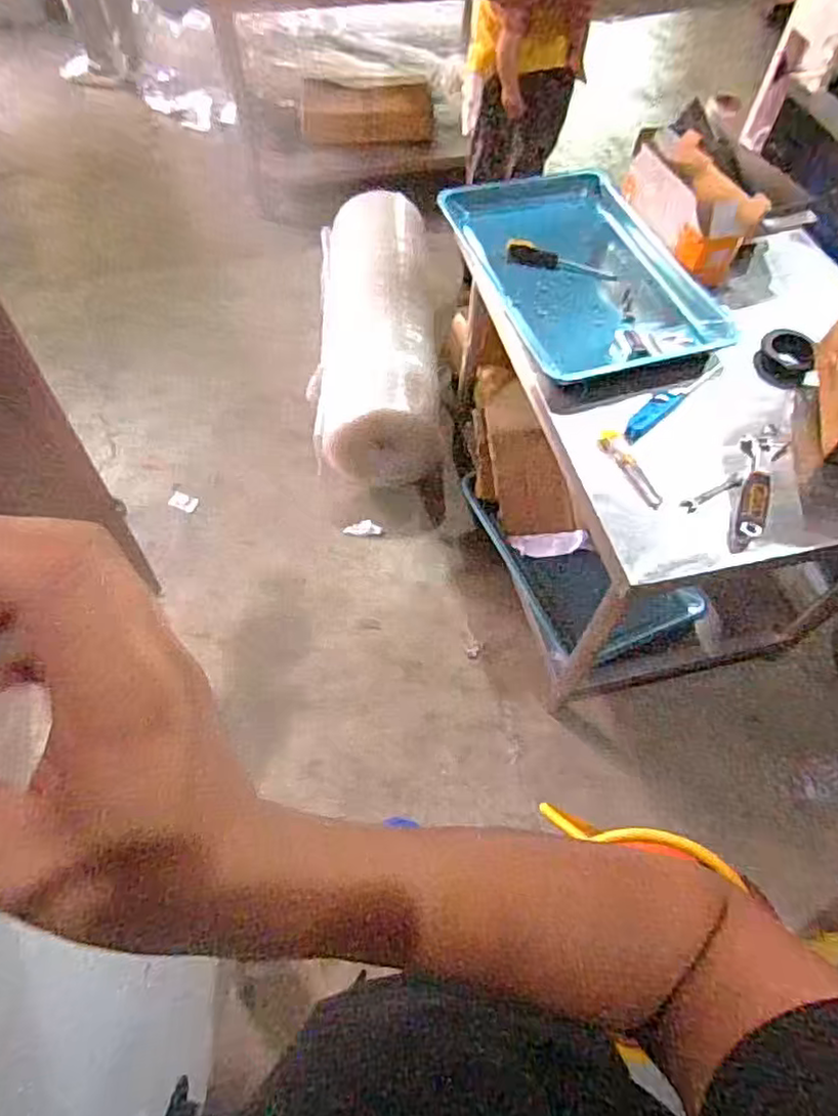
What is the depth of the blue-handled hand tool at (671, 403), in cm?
112.6
